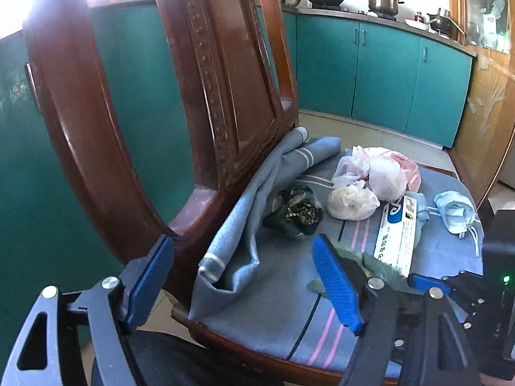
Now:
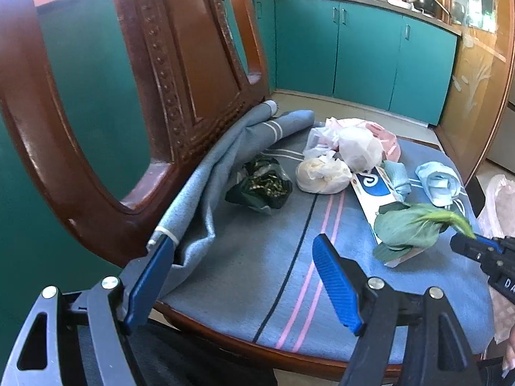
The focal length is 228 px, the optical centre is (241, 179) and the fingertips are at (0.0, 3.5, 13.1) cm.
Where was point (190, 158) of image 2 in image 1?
[233, 186]
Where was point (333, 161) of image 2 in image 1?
[363, 189]
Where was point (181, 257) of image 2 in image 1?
[228, 282]
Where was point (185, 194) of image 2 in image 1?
[232, 222]
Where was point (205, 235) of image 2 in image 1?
[249, 261]
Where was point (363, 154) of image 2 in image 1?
[390, 186]
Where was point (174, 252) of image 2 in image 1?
[220, 277]
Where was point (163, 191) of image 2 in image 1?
[209, 218]
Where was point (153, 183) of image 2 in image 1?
[199, 210]
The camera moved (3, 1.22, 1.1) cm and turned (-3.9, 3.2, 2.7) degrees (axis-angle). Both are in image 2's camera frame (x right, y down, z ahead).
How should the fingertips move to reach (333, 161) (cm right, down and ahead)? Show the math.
In image 1: (363, 189)
Lens distortion: too large to triangulate
Depth by eye ≈ 27.4 cm
Right of the camera ≈ 11.7 cm
Down from the camera ≈ -2.3 cm
Offset = (right, down, depth) − fingertips = (11.7, -2.3, 27.4) − (0.0, 3.5, 13.1) = (11.7, -5.8, 14.3) cm
Between the fingers? no
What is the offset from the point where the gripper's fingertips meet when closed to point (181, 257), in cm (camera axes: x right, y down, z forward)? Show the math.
In image 1: (228, 282)
Lens distortion: too large to triangulate
Depth by eye ≈ 17.0 cm
Right of the camera ≈ -4.8 cm
Down from the camera ≈ 6.2 cm
Offset = (right, down, depth) − fingertips = (-4.8, 6.2, 17.0) − (0.0, 3.5, 13.1) = (-4.8, 2.7, 3.9) cm
Between the fingers? no
